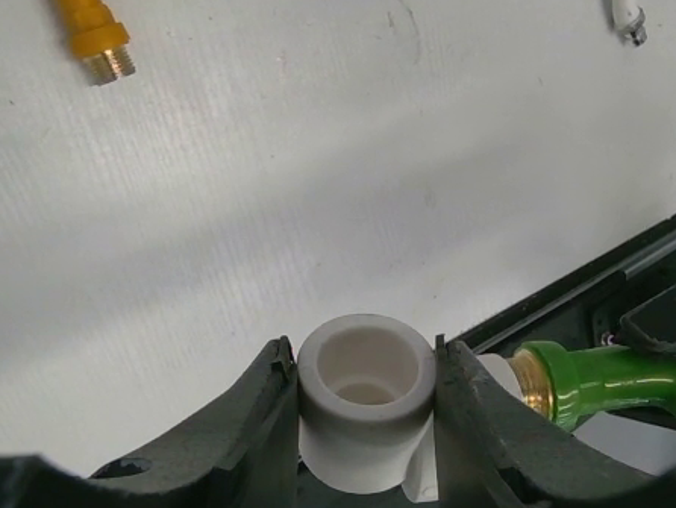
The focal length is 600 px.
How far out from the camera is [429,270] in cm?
43.2

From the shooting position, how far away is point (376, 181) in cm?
39.4

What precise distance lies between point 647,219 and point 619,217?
4.5 cm

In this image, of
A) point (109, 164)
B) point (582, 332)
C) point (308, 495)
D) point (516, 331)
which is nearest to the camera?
point (109, 164)

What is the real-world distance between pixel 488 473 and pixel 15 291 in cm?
29.0

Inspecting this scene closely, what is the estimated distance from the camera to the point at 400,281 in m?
0.421

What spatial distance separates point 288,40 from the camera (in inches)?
13.65

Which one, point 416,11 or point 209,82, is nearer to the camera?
point 209,82

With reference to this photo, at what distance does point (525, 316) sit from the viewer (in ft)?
1.626

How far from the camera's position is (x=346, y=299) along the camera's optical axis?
400mm

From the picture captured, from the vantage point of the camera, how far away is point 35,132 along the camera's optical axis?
0.965ft

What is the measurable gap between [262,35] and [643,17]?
321 millimetres

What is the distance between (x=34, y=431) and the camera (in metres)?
0.318

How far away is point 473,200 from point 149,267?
9.25 inches

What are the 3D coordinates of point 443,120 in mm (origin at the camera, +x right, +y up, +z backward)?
(73, 92, -412)

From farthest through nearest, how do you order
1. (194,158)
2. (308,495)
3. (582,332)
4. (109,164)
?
(582,332), (308,495), (194,158), (109,164)

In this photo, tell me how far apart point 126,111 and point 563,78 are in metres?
0.327

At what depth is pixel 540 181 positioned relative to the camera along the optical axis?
471 mm

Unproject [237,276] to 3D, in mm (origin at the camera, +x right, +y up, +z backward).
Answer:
(-59, -14, -359)

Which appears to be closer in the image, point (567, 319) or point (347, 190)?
point (347, 190)

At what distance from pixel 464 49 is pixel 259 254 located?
0.653 ft

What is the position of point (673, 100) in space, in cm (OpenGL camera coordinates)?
(31.4, 14.3, -53.9)

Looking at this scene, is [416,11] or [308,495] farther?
[308,495]
